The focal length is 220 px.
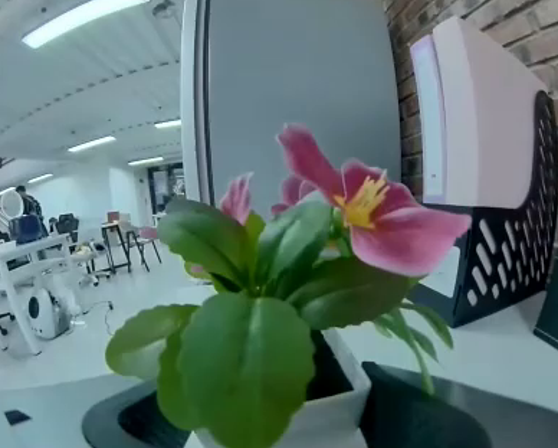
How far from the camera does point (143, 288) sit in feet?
7.375

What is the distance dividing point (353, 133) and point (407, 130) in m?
0.219

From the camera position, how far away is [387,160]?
0.537m

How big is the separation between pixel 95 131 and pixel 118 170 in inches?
42.65

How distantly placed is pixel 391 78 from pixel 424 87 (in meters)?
0.404

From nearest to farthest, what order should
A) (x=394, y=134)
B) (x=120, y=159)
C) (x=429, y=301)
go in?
(x=429, y=301)
(x=394, y=134)
(x=120, y=159)

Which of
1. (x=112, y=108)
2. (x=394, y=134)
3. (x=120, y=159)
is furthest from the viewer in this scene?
(x=120, y=159)

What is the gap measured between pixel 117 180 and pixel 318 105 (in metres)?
5.164

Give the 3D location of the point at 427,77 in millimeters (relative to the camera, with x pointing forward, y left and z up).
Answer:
(203, -169, 177)

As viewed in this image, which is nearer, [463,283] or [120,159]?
[463,283]

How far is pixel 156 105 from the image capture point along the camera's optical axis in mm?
3820

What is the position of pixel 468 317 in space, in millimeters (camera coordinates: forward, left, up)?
(180, -213, -97)

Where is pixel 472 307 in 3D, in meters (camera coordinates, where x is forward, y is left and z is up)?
(0.179, -0.215, -0.085)

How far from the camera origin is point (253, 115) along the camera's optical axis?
0.491m

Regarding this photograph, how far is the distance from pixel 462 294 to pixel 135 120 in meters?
5.418

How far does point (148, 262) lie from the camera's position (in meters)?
3.370

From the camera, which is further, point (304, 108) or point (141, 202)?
point (141, 202)

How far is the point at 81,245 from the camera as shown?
2.470 meters

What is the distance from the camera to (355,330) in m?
0.209

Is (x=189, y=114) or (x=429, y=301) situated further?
(x=189, y=114)

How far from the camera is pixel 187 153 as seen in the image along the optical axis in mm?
476

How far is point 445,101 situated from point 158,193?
5054 millimetres

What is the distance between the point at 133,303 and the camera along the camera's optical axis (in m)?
1.884
